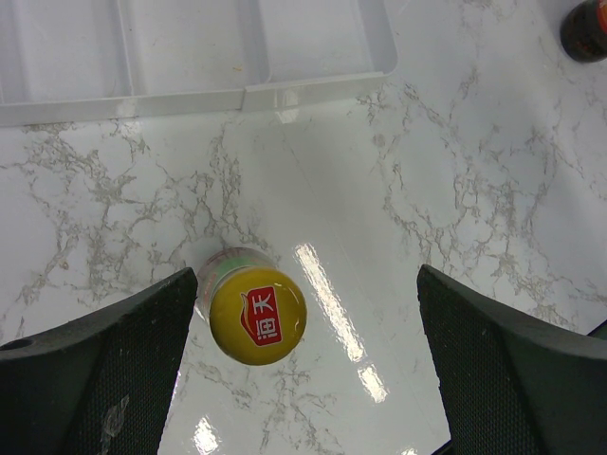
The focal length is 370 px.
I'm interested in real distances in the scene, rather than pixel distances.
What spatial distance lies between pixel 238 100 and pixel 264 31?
7.8cm

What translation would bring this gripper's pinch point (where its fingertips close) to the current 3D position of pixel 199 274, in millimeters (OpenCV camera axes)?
(-81, 16, 133)

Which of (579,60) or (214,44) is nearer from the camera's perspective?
(214,44)

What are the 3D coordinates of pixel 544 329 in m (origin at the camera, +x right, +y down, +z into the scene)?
(0.054, 0.023, 0.084)

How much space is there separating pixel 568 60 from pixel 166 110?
1.425 ft

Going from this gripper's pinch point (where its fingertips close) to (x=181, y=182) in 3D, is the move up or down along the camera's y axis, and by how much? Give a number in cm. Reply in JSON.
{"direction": "up", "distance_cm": 5.6}

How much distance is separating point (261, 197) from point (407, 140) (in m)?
0.15

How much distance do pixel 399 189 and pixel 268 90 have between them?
150 millimetres

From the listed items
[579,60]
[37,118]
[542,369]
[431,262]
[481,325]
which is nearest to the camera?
[542,369]

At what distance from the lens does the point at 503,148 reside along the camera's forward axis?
1.257 ft

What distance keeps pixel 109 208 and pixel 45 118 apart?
0.08 metres

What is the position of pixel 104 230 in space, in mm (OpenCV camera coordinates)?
(-158, 2, 285)

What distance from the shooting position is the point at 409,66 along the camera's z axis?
14.28 inches

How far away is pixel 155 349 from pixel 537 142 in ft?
1.40

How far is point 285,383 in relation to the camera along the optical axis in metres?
0.31

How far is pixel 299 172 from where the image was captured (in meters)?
0.33

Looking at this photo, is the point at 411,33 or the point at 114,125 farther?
the point at 411,33

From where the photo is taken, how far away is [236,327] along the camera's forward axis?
121mm

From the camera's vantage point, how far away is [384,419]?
1.083ft

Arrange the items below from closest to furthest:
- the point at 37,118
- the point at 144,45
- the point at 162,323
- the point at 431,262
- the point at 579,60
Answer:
the point at 162,323
the point at 37,118
the point at 144,45
the point at 431,262
the point at 579,60

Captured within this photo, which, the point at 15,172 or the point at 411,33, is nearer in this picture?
the point at 15,172

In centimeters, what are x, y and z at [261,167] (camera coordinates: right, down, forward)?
(-4.1, -5.3, 31.9)

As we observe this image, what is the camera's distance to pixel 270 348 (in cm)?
12.3

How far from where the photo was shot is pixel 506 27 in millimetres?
396

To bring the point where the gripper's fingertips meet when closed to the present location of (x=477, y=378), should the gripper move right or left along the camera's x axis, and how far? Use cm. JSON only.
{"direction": "right", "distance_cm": 4.5}

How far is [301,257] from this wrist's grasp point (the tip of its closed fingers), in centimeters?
17.3

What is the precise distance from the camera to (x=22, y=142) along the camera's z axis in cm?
27.5
